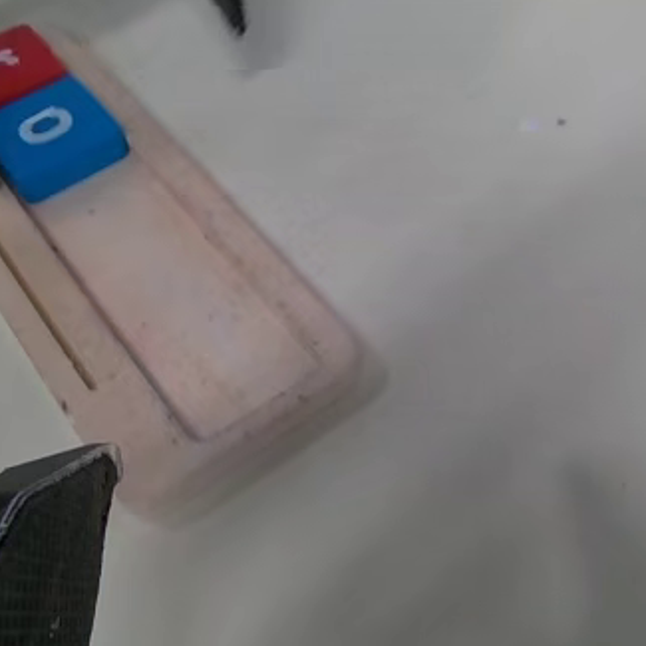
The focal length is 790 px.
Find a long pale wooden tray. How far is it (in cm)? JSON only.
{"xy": [183, 348], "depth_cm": 17.4}
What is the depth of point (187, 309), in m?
0.180
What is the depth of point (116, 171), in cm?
20.7
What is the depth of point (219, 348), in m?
0.173
